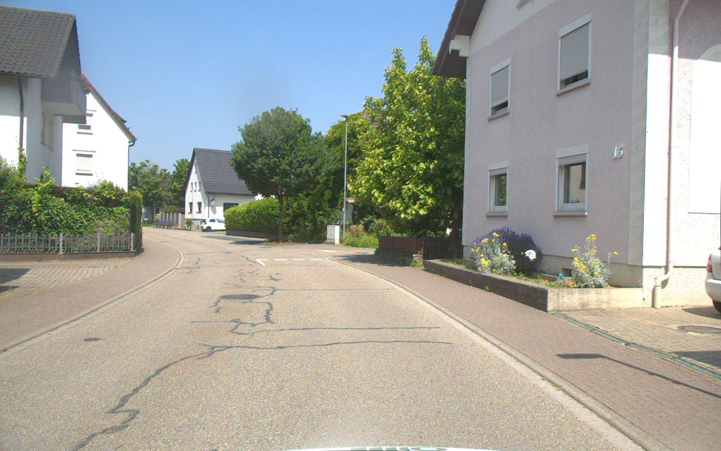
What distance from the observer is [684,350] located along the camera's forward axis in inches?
291

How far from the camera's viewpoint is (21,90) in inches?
910

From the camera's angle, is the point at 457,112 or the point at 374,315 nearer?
the point at 374,315

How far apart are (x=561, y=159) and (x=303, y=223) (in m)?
32.7

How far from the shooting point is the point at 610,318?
9789mm

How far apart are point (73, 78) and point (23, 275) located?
42.4 ft

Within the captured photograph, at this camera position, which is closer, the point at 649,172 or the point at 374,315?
the point at 374,315

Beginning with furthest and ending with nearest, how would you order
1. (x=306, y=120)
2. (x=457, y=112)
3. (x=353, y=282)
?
(x=306, y=120)
(x=457, y=112)
(x=353, y=282)

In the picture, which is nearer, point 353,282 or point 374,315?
point 374,315

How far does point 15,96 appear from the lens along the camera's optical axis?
23.6m

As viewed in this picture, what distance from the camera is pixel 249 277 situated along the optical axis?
1740 centimetres

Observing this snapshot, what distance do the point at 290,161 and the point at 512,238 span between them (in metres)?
22.8

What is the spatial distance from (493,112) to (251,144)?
71.3 ft

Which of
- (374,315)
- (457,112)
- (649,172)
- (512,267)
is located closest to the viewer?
(374,315)

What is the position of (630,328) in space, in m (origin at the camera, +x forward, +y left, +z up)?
(8.90, -3.87, -1.49)

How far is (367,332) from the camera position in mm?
8750

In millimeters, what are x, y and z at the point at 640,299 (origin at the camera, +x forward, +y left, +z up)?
(10925, -4934, -1332)

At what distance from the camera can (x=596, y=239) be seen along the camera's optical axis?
12.4m

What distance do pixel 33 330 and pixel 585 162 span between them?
420 inches

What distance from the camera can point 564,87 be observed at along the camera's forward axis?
550 inches

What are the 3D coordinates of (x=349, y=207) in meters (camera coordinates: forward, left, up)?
(43.34, 1.20, 0.98)

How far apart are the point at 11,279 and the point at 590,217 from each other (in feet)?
46.9

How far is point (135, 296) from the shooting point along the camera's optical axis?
12.9 metres
